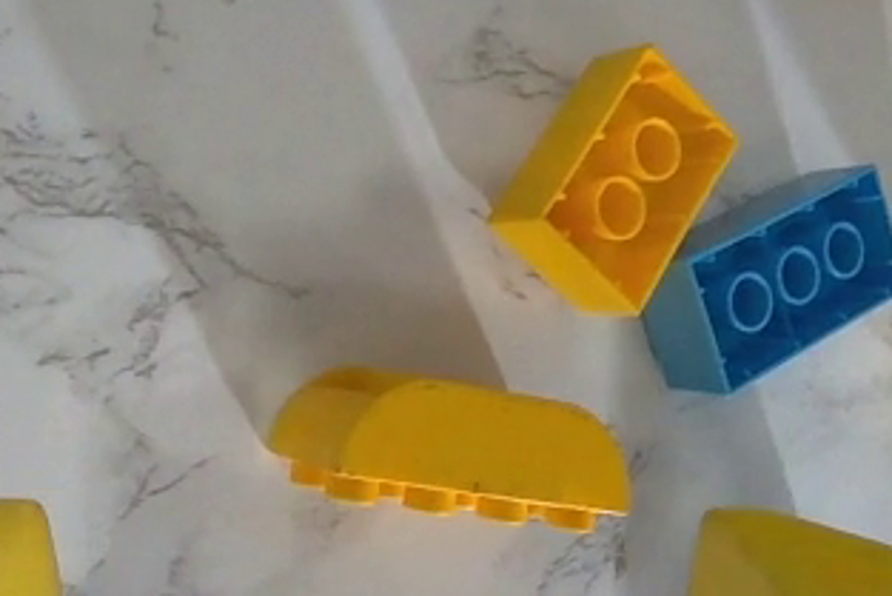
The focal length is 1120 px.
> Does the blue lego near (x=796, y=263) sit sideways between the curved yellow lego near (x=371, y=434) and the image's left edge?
No
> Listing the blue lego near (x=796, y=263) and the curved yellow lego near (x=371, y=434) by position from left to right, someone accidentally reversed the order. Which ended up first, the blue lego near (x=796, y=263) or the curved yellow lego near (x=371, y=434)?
The blue lego
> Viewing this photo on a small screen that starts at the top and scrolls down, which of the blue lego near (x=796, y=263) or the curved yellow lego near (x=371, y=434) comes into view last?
The curved yellow lego
